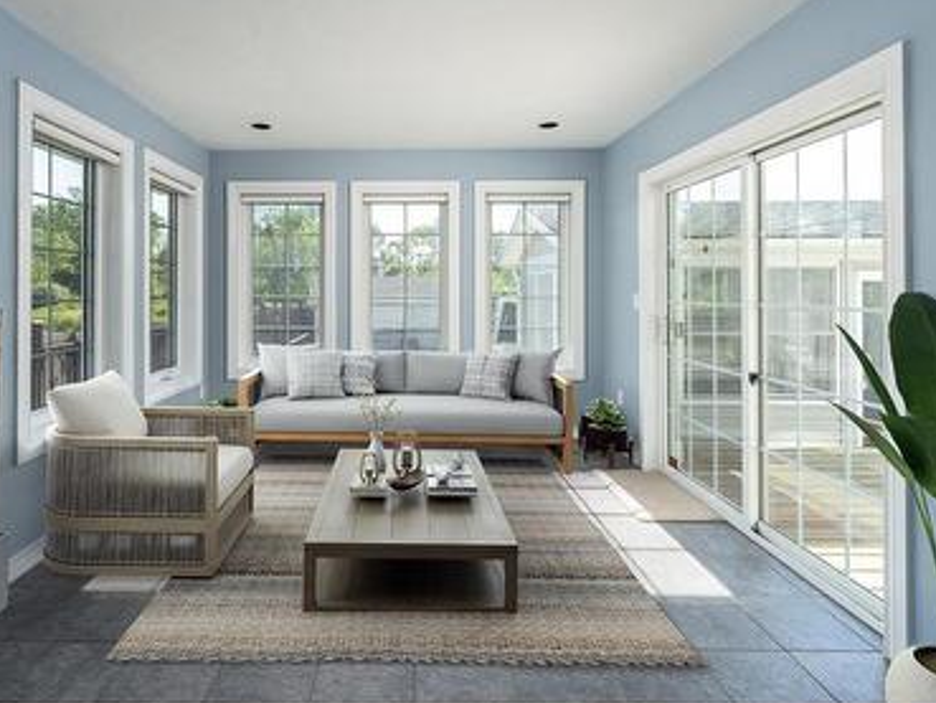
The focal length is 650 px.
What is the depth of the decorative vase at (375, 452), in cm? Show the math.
Edges: (375, 430), (375, 479)
True size ≈ 23.1 cm
Size in the image = 479 − 430 = 49 px
Distance from the camera = focal length × true size / size in the image = 650 × 23.1 / 49 = 306.4 cm
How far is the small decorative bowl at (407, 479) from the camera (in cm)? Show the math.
Edges: (386, 482), (424, 474)
True size ≈ 17.5 cm
Size in the image = √((424 − 386)² + (482 − 474)²) = 39 px
Distance from the camera = focal length × true size / size in the image = 650 × 17.5 / 39 = 291.7 cm
